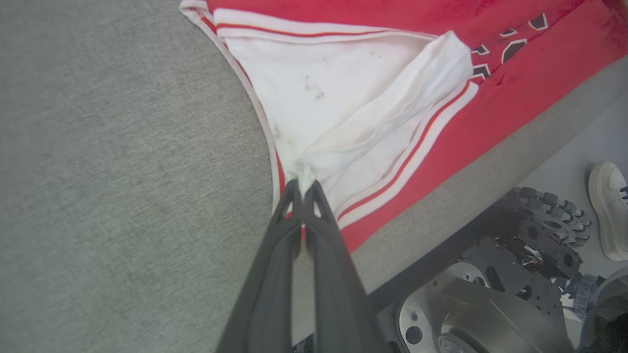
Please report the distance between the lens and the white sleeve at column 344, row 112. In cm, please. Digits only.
15.9
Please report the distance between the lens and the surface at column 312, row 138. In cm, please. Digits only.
15.1
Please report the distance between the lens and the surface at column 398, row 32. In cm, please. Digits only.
17.6
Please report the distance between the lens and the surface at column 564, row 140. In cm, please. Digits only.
22.5
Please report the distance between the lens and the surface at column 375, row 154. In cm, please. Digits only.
16.2
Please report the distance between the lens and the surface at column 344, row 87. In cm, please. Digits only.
16.2
